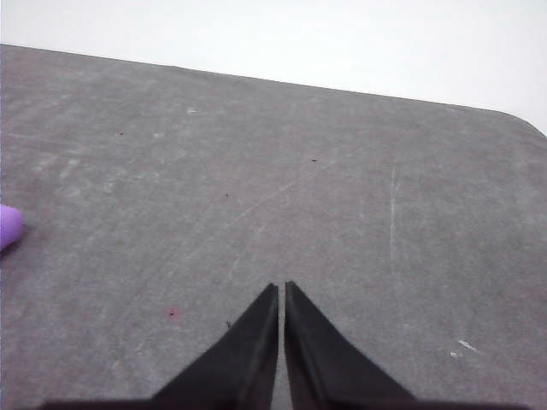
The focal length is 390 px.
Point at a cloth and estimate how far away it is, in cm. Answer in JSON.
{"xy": [7, 228], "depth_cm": 26.8}
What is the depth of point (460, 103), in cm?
69.6
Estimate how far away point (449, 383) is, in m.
0.232
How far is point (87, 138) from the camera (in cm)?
43.1
